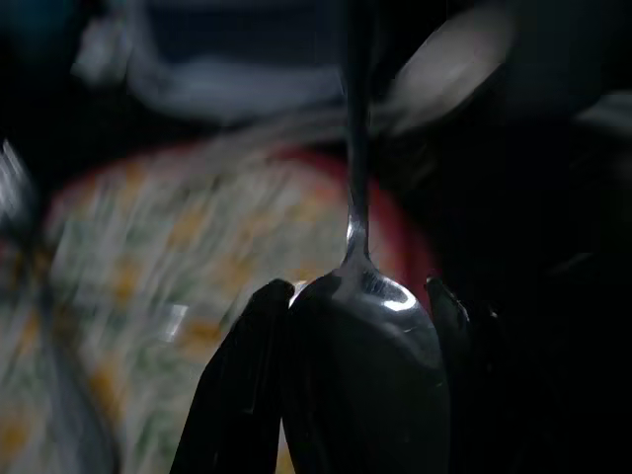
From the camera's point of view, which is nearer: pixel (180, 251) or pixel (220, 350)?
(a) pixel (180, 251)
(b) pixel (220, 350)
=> (b) pixel (220, 350)
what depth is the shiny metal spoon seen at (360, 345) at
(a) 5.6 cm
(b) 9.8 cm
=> (b) 9.8 cm
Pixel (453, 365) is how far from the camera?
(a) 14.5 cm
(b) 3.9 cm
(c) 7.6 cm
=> (c) 7.6 cm
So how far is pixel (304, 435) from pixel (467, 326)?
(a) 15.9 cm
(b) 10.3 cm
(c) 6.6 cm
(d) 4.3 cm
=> (d) 4.3 cm
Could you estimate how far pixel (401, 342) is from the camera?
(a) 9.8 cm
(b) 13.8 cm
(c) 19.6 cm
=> (a) 9.8 cm
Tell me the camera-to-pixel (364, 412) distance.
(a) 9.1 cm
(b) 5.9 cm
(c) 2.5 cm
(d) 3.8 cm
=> (a) 9.1 cm
